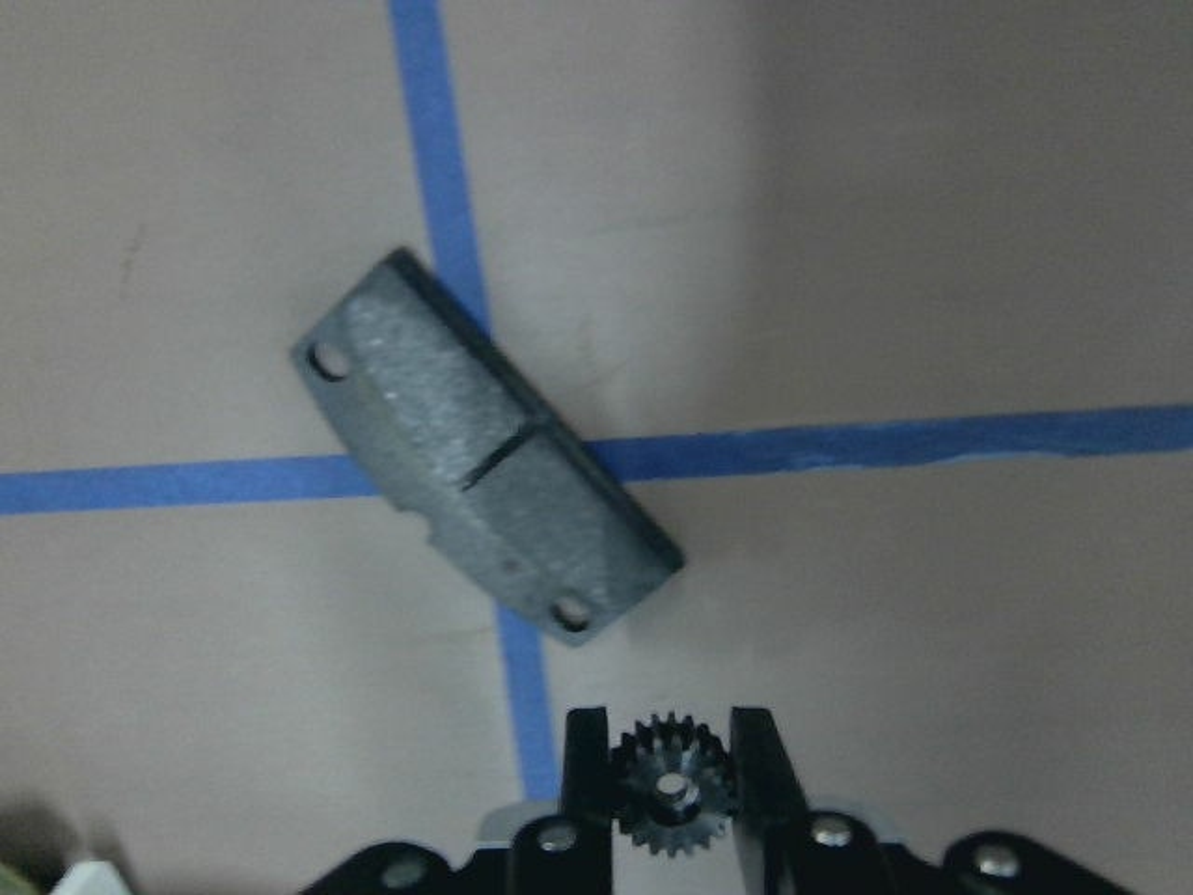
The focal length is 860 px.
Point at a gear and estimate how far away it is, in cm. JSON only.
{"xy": [673, 769], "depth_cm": 13.7}
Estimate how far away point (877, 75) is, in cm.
16.4
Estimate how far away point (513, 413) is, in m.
0.175
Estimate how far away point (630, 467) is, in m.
0.188
